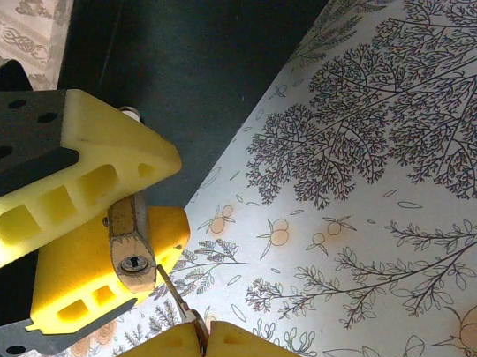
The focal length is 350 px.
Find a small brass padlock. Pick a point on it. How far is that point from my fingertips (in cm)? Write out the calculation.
Where the fingertips would meet: pixel (201, 342), depth ≈ 9.3 cm
Small brass padlock: pixel (131, 251), depth ≈ 9.9 cm
Ahead = object depth - fingertip depth = 9.9 - 9.3 = 0.6 cm
Right of the fingertips ≈ -2.0 cm
Down from the fingertips ≈ -2.4 cm
Total distance = √(ahead² + right² + down²) = √(0.6² + (-2.0)² + (-2.4)²) = 3.2 cm
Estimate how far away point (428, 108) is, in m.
0.147
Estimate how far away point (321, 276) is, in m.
0.162
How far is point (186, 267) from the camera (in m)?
0.232
